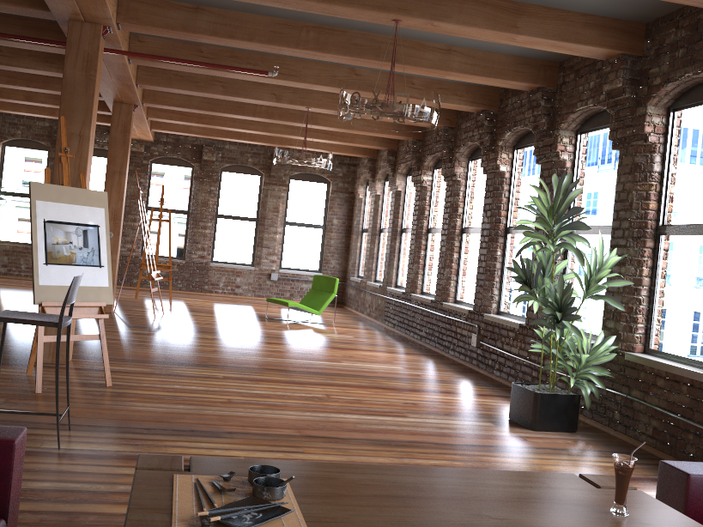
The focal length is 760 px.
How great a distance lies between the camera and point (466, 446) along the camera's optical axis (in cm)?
538

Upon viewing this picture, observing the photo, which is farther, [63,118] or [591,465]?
[63,118]

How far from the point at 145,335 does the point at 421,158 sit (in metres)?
5.20

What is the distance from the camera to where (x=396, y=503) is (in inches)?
91.0

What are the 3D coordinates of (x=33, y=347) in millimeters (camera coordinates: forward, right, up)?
(6205, -2608, -687)

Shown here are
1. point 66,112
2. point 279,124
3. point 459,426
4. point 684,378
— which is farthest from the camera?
point 279,124

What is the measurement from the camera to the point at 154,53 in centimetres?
825

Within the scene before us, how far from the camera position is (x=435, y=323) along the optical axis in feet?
35.3

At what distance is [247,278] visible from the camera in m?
16.3

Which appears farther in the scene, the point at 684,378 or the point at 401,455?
the point at 684,378

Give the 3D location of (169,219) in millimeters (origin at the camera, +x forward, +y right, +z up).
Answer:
(14203, -3423, 832)

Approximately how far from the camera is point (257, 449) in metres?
4.74

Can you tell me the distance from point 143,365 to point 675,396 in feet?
15.1

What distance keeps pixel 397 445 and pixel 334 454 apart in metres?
0.57

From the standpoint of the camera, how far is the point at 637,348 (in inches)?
246

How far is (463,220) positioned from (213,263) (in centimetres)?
736

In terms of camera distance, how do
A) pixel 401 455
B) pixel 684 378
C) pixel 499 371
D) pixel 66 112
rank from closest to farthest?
pixel 401 455, pixel 684 378, pixel 66 112, pixel 499 371

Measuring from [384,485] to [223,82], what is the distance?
8202 mm

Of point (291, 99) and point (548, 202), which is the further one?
point (291, 99)

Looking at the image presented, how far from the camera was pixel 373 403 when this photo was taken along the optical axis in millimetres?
6526

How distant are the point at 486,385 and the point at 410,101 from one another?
365 centimetres

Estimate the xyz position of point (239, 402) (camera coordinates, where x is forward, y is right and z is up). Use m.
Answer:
(6.00, -0.88, -1.10)

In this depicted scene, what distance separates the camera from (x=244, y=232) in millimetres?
16416
